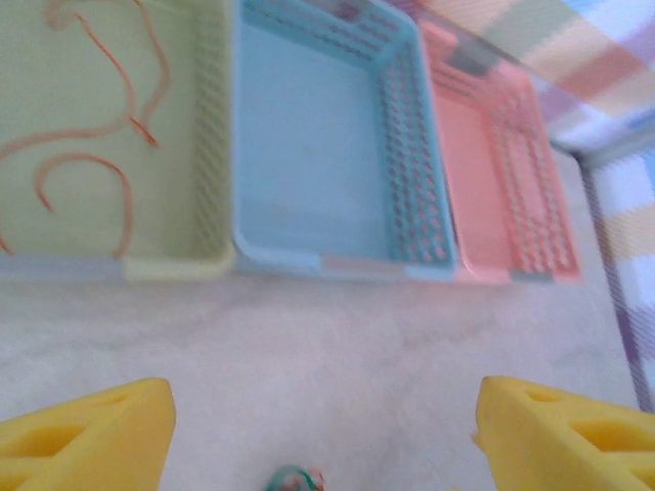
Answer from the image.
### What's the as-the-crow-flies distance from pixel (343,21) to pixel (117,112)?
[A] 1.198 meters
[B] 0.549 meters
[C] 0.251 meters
C

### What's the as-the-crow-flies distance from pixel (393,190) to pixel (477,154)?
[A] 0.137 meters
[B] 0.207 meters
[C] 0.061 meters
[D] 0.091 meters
B

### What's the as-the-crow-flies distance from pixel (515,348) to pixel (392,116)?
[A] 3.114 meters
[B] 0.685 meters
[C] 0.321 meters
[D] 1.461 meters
C

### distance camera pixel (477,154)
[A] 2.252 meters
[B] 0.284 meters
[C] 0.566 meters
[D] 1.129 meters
C

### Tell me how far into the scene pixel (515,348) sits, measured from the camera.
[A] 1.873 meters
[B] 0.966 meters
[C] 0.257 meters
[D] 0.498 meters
D

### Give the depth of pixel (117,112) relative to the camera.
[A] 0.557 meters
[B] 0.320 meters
B

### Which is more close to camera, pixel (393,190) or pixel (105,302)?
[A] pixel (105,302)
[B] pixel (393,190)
A

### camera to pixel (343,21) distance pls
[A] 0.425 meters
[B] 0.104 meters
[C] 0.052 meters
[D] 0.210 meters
A

